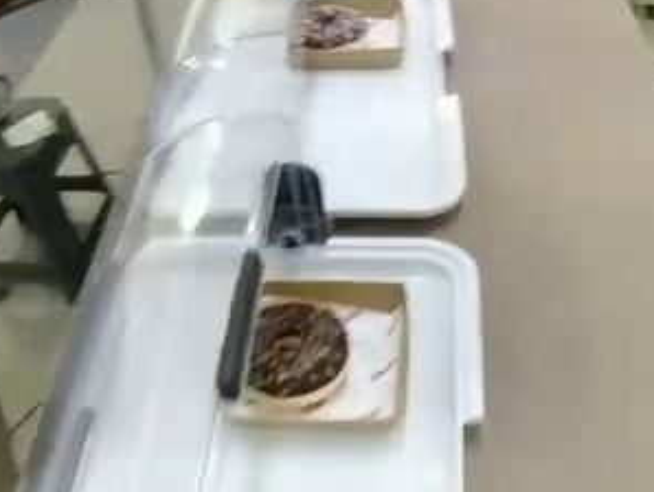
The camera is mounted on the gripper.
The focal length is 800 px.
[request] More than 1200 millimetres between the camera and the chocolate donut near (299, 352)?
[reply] no
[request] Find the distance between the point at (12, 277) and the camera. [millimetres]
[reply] 1923 millimetres or so.
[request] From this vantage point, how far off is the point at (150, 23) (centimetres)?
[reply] 151 centimetres or so.
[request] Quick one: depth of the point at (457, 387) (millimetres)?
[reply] 577 millimetres from the camera.
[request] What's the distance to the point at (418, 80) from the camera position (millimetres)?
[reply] Depth: 877 millimetres.
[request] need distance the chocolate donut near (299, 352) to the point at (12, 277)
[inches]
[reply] Looks like 61 inches.
